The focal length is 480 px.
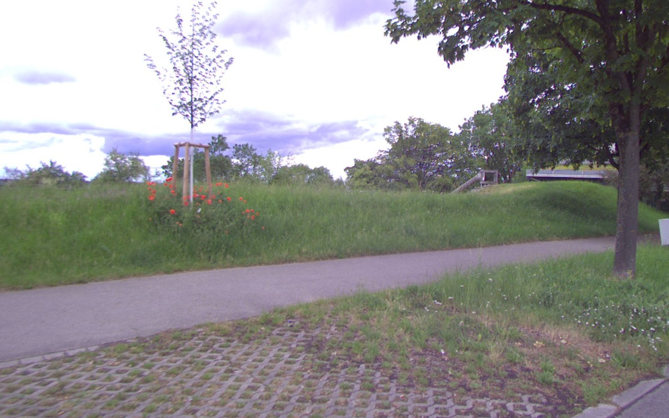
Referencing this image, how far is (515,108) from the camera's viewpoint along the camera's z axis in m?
18.0

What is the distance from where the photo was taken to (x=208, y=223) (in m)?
9.24

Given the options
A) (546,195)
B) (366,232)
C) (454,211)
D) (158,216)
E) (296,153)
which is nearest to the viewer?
(158,216)

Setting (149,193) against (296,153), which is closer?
(149,193)

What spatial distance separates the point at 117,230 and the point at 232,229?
6.54 ft

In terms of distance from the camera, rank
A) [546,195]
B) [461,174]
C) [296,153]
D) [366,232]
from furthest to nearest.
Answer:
1. [461,174]
2. [296,153]
3. [546,195]
4. [366,232]

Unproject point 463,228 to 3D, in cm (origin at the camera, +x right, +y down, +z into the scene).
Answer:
(355, 51, 1287)

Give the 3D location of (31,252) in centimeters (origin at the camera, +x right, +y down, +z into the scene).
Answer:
(-454, 62, 753)

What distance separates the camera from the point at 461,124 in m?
76.7

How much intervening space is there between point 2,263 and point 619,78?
10.5 metres

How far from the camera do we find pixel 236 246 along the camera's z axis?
8.90 meters

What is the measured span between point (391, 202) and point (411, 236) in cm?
257

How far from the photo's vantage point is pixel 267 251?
9142mm

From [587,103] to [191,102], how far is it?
7.34 meters

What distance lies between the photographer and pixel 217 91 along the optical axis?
1007cm

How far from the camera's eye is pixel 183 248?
339 inches

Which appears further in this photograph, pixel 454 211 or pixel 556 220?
pixel 556 220

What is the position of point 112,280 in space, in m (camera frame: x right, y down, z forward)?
(-3.14, 0.98, 7.03)

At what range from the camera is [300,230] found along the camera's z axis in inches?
403

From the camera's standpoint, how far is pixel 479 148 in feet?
247

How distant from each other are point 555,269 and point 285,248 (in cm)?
489

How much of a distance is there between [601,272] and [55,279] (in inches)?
332

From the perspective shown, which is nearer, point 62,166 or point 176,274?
point 176,274
